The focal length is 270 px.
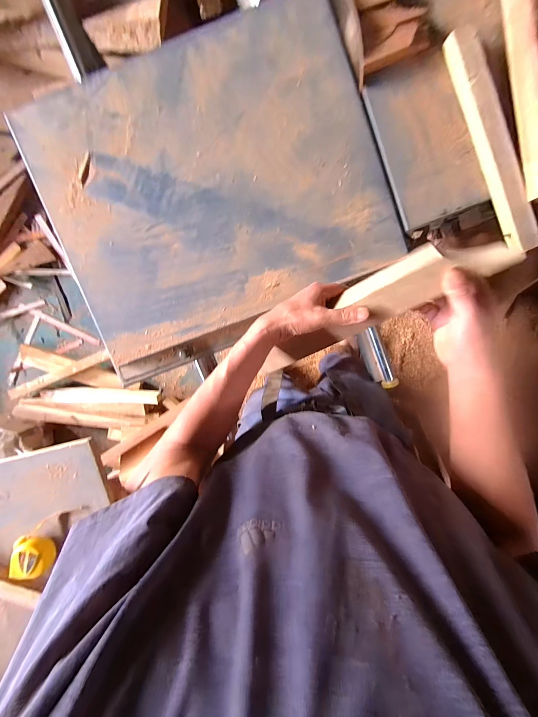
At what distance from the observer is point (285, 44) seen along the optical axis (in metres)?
0.537

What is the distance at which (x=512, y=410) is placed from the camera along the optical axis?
1.447m

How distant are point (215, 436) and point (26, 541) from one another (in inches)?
21.63

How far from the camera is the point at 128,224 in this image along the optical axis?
1.909 feet

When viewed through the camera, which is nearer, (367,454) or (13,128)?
(367,454)

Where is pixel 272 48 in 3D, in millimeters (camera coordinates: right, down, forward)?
(6, -651, 539)

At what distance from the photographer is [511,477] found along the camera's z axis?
13.23 inches

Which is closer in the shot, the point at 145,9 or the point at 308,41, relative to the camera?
the point at 308,41

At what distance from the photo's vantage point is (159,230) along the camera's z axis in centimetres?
58.7

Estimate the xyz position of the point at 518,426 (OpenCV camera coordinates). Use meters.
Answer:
(1.282, 0.335, 1.428)

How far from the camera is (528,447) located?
147.3 cm

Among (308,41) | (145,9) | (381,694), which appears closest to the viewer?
(381,694)

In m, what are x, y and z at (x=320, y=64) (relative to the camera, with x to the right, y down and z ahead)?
(0.106, -0.618, 0.542)

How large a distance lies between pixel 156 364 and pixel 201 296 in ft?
0.629

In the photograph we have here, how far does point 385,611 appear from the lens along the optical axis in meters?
0.181

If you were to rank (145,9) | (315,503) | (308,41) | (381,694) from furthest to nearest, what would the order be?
1. (145,9)
2. (308,41)
3. (315,503)
4. (381,694)

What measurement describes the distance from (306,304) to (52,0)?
924 millimetres

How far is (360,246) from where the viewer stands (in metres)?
0.590

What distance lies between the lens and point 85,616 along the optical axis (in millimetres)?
186

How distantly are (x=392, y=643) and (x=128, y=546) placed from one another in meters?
0.197

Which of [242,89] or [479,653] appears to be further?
[242,89]

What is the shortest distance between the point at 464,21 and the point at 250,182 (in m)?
0.557

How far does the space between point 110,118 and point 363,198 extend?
0.568m
